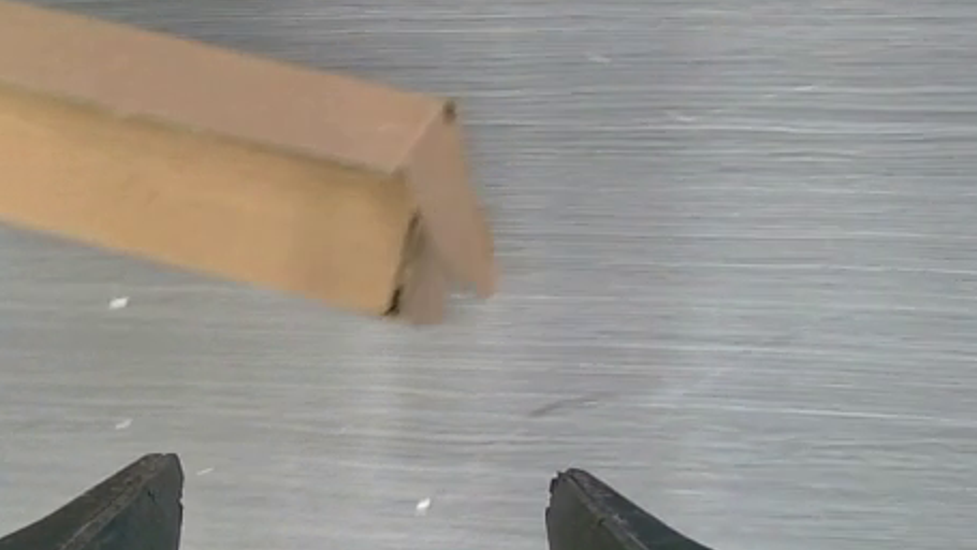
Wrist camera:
The gap from the gripper tips to the box at pixel (119, 151) is around 13 cm.
